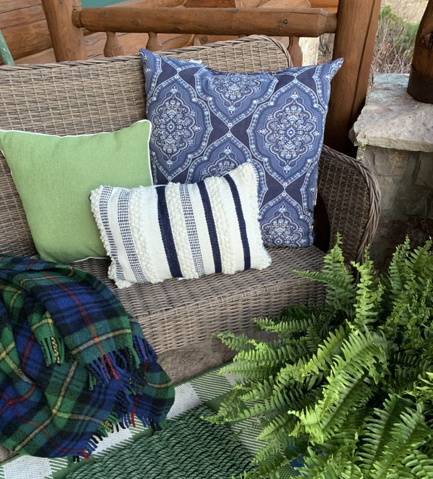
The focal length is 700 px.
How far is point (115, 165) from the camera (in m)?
2.075
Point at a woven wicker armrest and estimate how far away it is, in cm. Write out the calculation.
Position in the image: (349, 201)
Edges: (336, 151), (362, 259)
Size in the image = √((362 − 336)² + (259 − 151)²) = 111 px
True size ≈ 33.3 cm
Depth = focal length × true size / size in the image = 700 × 33.3 / 111 = 210.0 cm
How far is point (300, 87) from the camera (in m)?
2.067
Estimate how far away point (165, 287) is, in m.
2.015
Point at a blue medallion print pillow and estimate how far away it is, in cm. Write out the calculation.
Position in the image: (242, 134)
Edges: (141, 63), (317, 177)
Size in the image = √((317 − 141)² + (177 − 63)²) = 210 px
True size ≈ 62.4 cm
Depth = focal length × true size / size in the image = 700 × 62.4 / 210 = 208.0 cm
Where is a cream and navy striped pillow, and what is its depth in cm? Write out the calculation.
Position in the image: (180, 228)
Edges: (101, 235), (257, 221)
Size in the image = √((257 − 101)² + (235 − 221)²) = 157 px
True size ≈ 43.8 cm
Depth = focal length × true size / size in the image = 700 × 43.8 / 157 = 195.3 cm
